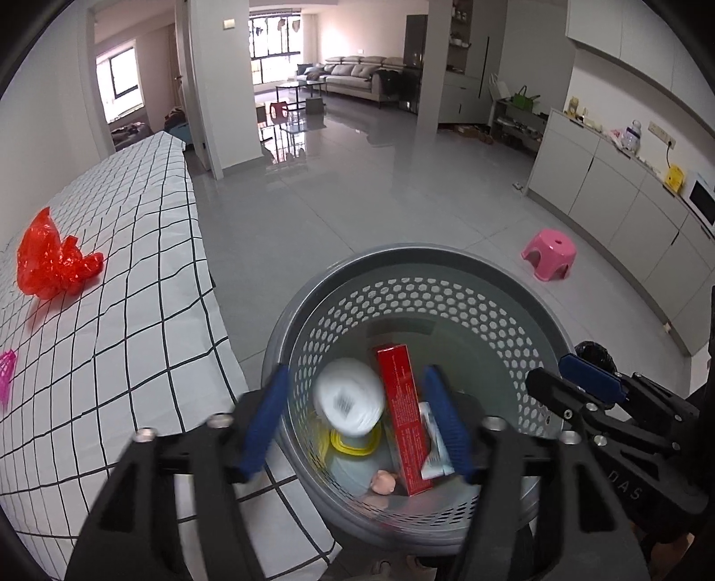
Q1. How far off is the basket near column 514, row 286 from whoever took this picture?
A1. About 0.241 metres

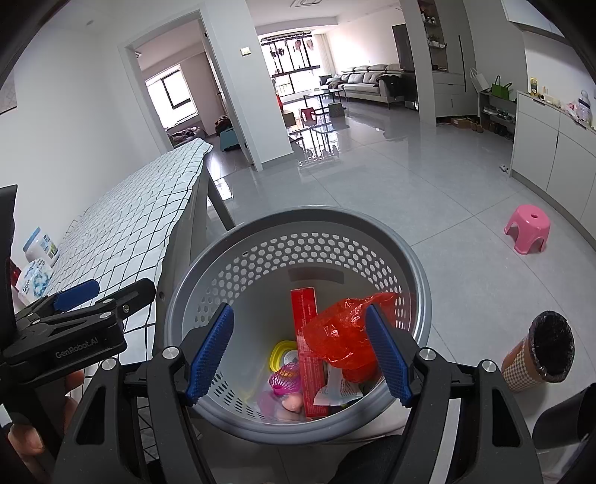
Q2. How far off is pixel column 351, row 127 from whoever took this picture?
A2. About 2.829 metres

